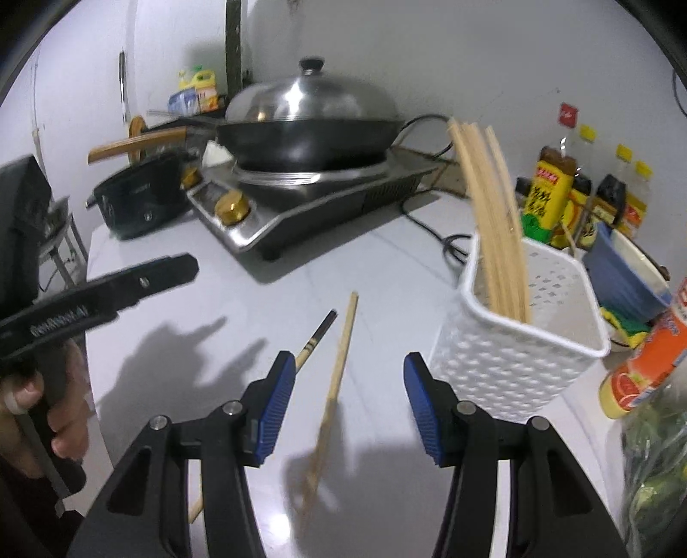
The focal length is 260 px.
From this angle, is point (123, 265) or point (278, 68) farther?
point (278, 68)

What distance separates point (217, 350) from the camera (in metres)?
0.230

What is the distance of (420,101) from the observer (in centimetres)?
47.0

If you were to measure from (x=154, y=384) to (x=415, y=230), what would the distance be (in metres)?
0.406

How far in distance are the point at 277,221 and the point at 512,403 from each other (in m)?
0.265

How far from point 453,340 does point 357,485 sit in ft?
0.399

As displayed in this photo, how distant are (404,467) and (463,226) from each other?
39.1 cm

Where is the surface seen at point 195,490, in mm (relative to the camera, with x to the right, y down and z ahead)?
(-115, 154, 129)

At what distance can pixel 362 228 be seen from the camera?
15.87 inches

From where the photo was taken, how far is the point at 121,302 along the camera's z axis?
103 mm

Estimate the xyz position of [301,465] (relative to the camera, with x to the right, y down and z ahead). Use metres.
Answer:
(-0.033, 0.129, 0.158)

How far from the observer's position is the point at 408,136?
1.769 feet

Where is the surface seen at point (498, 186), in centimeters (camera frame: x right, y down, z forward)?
(11.0, -7.4, 15.9)

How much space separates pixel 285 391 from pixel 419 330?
0.588ft

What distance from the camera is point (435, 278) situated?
0.315 metres

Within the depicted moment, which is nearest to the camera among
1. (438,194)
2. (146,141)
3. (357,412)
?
(357,412)

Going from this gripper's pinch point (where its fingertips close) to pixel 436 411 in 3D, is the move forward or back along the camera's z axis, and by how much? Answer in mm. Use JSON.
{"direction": "back", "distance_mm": 51}

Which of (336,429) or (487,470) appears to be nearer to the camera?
(487,470)

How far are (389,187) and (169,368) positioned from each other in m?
0.384

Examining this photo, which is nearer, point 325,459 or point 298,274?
point 325,459

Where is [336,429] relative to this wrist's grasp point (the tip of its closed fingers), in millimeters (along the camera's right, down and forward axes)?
(-10, 71, 52)

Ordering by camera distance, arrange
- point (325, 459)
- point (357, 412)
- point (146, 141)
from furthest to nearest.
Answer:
1. point (146, 141)
2. point (357, 412)
3. point (325, 459)

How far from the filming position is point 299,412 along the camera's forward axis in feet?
0.623

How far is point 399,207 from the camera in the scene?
0.466 m

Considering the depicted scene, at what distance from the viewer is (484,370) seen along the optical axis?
0.135m

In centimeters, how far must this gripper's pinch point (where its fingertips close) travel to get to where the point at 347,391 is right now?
9.1

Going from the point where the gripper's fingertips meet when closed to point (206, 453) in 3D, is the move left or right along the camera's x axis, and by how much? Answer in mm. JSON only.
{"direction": "left", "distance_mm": 40}
